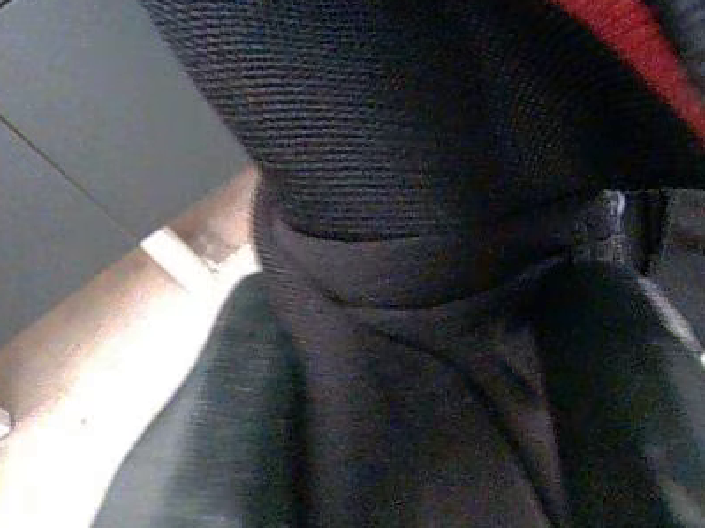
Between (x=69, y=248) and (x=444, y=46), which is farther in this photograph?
(x=69, y=248)

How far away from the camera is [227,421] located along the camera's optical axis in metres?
0.063

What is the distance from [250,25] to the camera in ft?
0.213

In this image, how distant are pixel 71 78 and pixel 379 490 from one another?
2.482 ft

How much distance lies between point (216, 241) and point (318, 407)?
3.711 feet

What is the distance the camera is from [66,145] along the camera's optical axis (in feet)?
2.589

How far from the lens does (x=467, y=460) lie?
0.294ft

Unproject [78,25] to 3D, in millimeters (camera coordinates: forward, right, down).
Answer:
(713, -269, -235)

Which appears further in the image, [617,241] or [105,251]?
[105,251]

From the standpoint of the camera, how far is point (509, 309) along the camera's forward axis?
0.280 feet

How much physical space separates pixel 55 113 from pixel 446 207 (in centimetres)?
77.2

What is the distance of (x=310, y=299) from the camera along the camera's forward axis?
7.7cm

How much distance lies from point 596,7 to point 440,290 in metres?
0.033

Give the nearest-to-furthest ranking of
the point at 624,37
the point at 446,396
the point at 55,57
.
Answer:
the point at 624,37, the point at 446,396, the point at 55,57

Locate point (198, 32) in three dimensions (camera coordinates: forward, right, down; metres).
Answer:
(0.066, -0.014, -0.021)

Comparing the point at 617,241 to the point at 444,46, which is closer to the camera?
the point at 444,46

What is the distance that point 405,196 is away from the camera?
0.243ft

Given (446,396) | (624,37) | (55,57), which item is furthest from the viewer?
(55,57)

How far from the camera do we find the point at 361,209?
7.4 centimetres

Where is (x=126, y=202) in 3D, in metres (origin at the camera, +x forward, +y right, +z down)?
(0.871, -0.271, -0.074)

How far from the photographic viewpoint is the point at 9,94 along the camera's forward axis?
0.729 metres

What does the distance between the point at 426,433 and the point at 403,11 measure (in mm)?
48

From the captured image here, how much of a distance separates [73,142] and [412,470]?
0.788 meters
